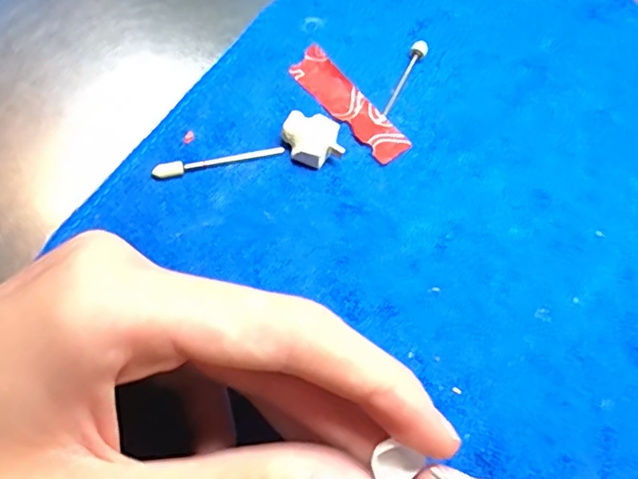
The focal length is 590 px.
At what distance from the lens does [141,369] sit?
0.412 feet

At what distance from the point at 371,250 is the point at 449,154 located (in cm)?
5.2

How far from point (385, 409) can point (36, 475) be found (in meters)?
0.074

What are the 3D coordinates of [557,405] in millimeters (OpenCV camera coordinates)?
(75, 52, 186)

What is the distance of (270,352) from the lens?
12.9 centimetres

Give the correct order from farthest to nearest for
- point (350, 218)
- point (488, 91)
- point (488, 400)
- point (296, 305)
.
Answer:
point (488, 91)
point (350, 218)
point (488, 400)
point (296, 305)

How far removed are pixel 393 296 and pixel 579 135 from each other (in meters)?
0.107

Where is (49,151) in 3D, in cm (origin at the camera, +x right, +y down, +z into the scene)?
(-11.1, -3.6, 24.5)

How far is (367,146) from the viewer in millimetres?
228

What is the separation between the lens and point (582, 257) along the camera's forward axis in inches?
8.33

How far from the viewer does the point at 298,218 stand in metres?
0.212

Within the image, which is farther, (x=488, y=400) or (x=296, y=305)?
(x=488, y=400)

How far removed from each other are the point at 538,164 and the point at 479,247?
0.046 meters

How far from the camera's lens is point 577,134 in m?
0.238

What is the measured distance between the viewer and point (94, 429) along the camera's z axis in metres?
0.123

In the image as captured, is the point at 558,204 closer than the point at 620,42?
Yes

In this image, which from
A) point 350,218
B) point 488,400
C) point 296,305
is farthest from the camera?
point 350,218

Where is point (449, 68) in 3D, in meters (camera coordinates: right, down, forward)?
(0.055, -0.072, 0.251)

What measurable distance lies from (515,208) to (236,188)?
103 millimetres

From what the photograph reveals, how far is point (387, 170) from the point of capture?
0.733 ft

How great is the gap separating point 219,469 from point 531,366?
0.110m

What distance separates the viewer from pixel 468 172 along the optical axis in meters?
0.225

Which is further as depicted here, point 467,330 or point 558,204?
point 558,204
